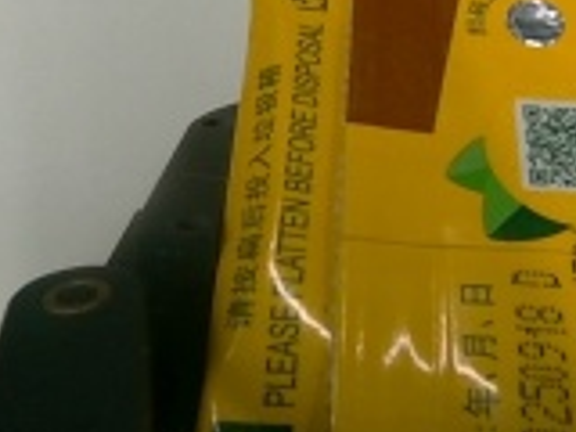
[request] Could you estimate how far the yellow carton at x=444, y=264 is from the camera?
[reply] approximately 7.2 cm
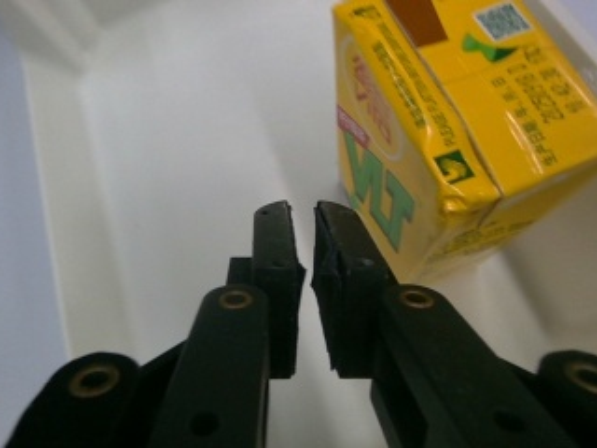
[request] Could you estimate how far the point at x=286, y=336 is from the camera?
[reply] approximately 7.9 cm
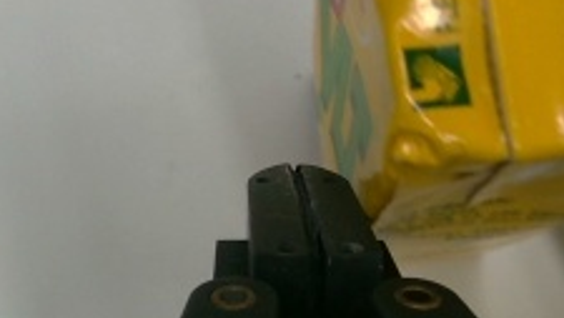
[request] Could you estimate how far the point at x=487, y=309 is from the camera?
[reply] approximately 14.9 cm
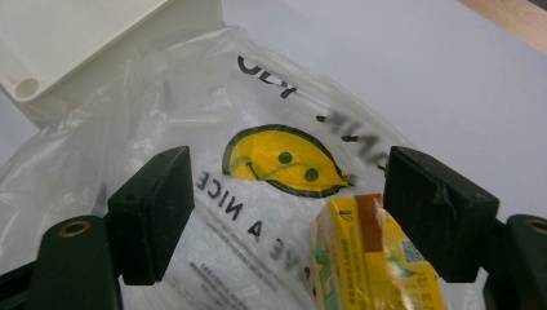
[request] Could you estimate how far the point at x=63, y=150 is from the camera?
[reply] approximately 19.0 cm
